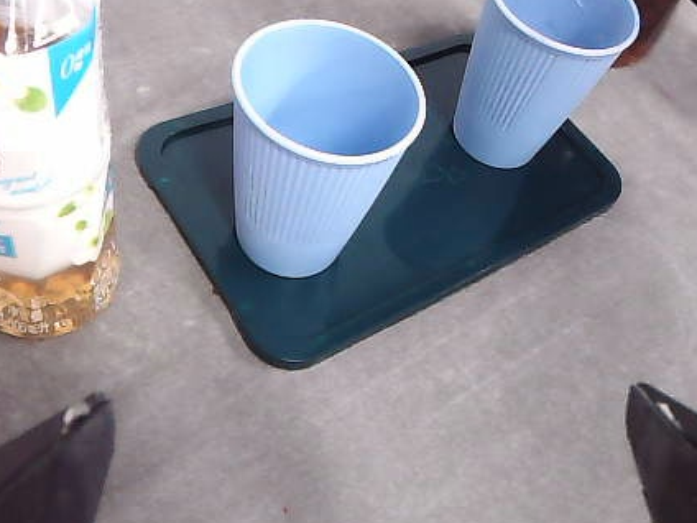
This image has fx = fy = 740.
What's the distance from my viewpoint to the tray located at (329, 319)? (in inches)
14.8
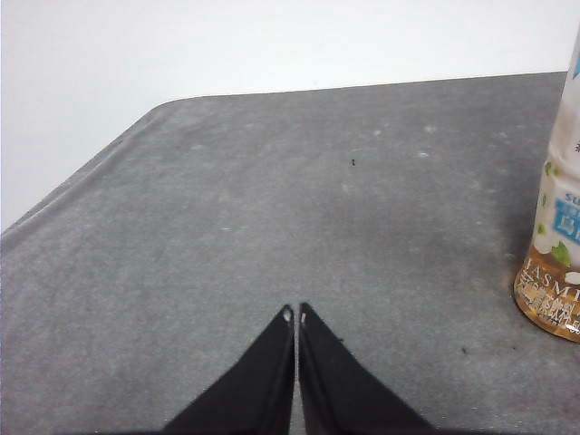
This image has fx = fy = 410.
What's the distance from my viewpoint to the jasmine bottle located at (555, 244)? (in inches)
9.0
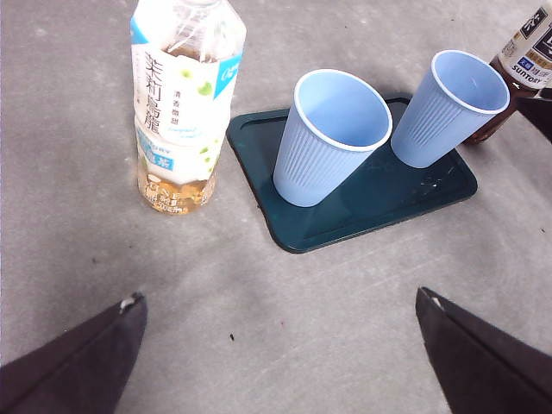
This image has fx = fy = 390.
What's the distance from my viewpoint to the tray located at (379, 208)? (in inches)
16.1
